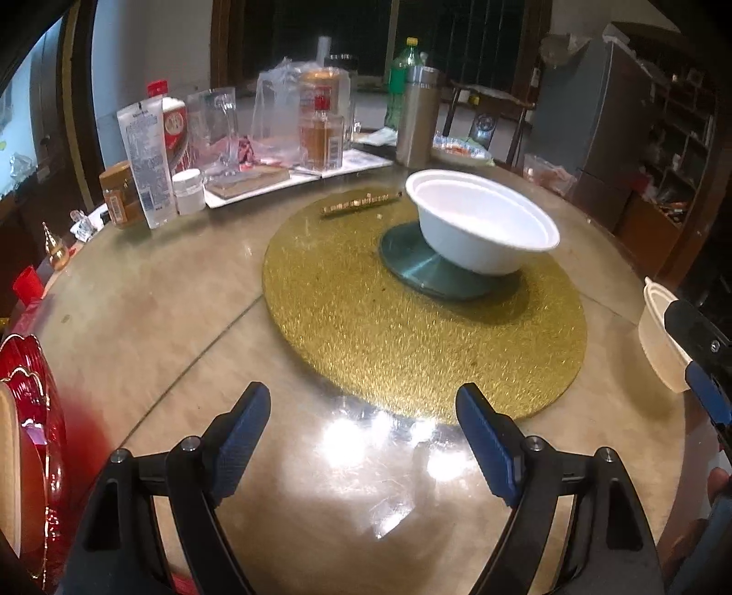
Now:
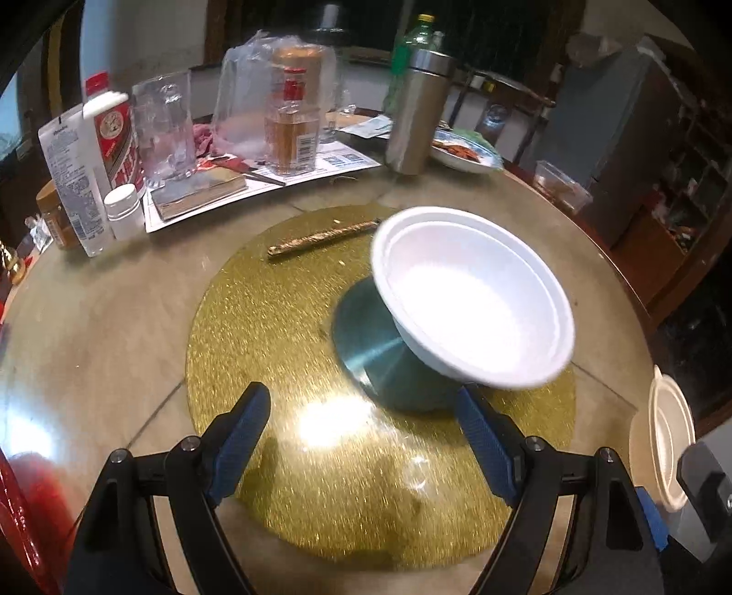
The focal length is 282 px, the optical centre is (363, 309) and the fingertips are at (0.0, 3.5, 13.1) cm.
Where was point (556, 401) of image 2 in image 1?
[567, 307]
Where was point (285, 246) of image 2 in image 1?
[333, 208]
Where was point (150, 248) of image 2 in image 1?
[209, 224]
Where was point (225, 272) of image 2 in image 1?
[286, 227]
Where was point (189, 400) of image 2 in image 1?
[270, 311]
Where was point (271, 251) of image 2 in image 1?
[323, 211]
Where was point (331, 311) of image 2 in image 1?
[377, 244]
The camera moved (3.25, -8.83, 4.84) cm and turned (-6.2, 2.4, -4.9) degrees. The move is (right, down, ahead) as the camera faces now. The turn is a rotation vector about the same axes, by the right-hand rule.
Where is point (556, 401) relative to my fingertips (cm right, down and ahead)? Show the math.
Same point in image 1: (567, 307)
Lens distortion: too large to triangulate
Depth ≈ 18.6 cm
Right of the camera ≈ 16.2 cm
Down from the camera ≈ 7.6 cm
From the fingertips = (right, down, depth) - fingertips = (16.2, 7.6, 18.6) - (0.0, 3.5, 13.1) = (16.2, 4.1, 5.5) cm
Is that point where the fingertips would close? no
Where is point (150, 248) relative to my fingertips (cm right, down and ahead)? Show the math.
Same point in image 1: (209, 224)
Lens distortion: large, but it has little effect on this depth
Without the rotation = (209, 224) rotated by (6.2, -2.4, 4.9) degrees = (196, 172)
Disparity in y = 172 - 248 = -76 px
Pixels from centre = 172 - 309 = -137 px
Depth = (focal length · move down - pixels from centre · move ahead) / disparity = (282 · (-8.83) - (-137) · 4.84) / (-76) = (-2490.06 - (-663.08)) / (-76) = -1826.98 / (-76) = 24.0 cm
Right of the camera ≈ -23.4 cm
Down from the camera ≈ -6.8 cm
From the fingertips = (right, down, depth) - fingertips = (-23.4, -6.8, 24.0) - (0.0, 3.5, 13.1) = (-23.4, -10.3, 10.9) cm
Is that point where the fingertips would close? no
